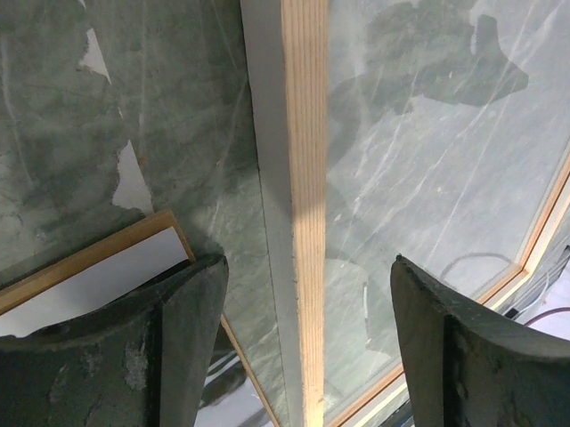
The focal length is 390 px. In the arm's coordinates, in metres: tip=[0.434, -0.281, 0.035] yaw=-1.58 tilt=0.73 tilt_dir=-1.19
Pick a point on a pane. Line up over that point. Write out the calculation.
Pane: pixel (468, 77)
Spot straight below the gripper: (301, 257)
Offset right in the image ≈ 0.118 m
Offset up in the image ≈ 0.045 m
Image right, in the arm's axes = (cos(yaw), sin(yaw)) = (cos(-1.58), sin(-1.58)) = (-0.009, -1.000)
Image up, in the arm's axes = (-sin(yaw), cos(yaw)) = (1.000, -0.009)
Move = offset right * image right + offset up * image up = 0.118 * (-0.009, -1.000) + 0.045 * (1.000, -0.009) = (0.044, -0.118) m
Target = tip + move = (0.434, -0.281) + (0.044, -0.118) = (0.478, -0.399) m
Distance to move = sqrt(0.044^2 + (-0.118)^2) = 0.126 m
Lined up to begin with (within 0.02 m)? 0.126 >= 0.02, so no
